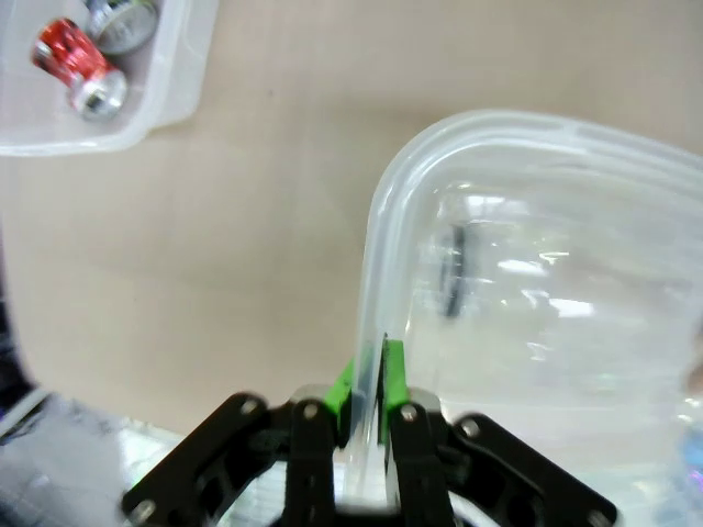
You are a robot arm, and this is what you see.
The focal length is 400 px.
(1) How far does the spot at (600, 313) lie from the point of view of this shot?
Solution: 26.1 cm
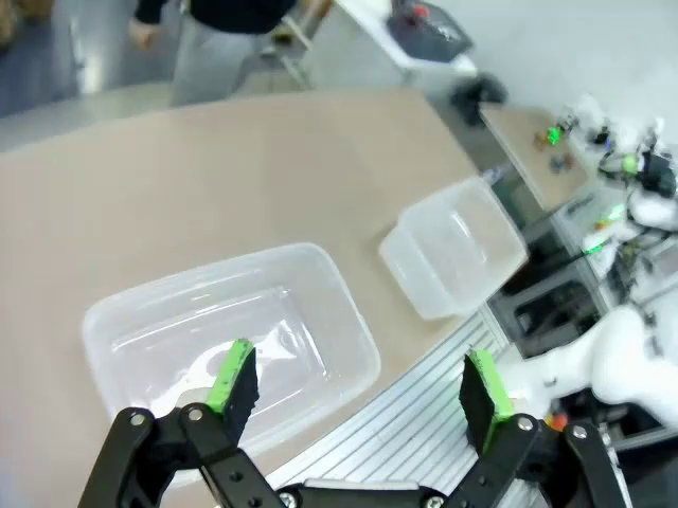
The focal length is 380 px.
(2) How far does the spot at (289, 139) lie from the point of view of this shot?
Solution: 72.5 cm
